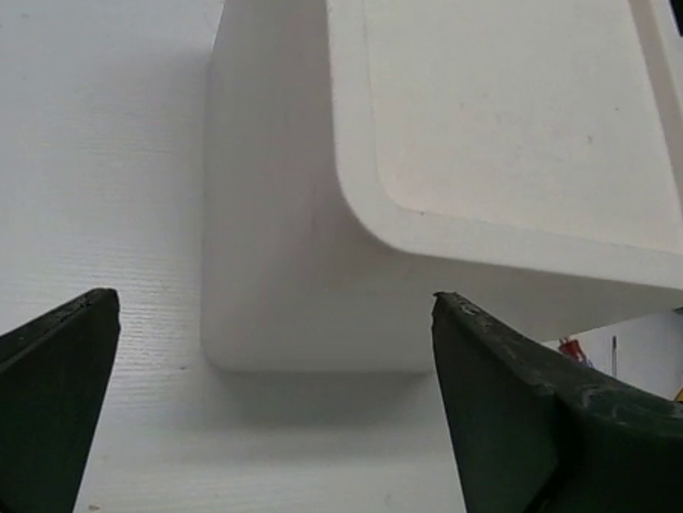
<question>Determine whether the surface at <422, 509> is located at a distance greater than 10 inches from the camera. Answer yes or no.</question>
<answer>Yes</answer>
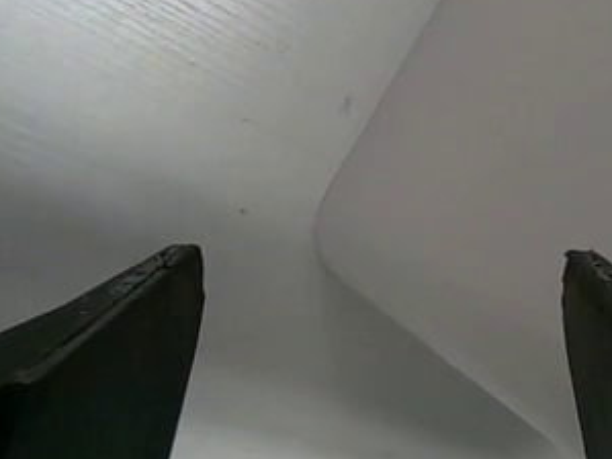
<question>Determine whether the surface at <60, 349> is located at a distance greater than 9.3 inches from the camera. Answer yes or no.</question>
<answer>No</answer>
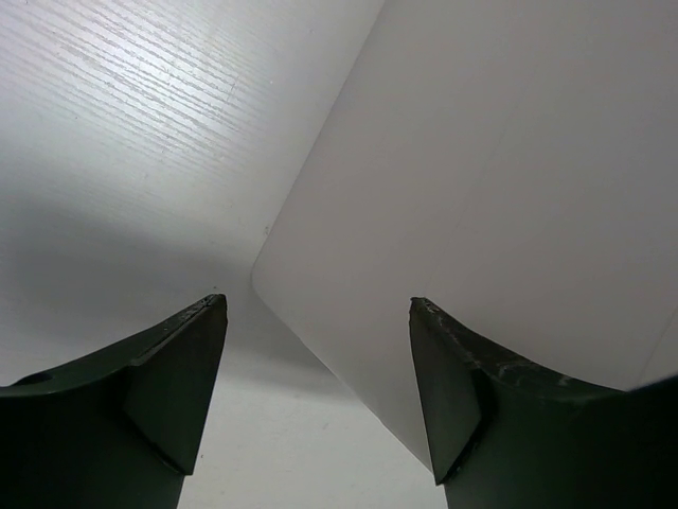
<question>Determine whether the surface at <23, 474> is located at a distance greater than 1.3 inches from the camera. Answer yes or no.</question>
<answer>Yes</answer>
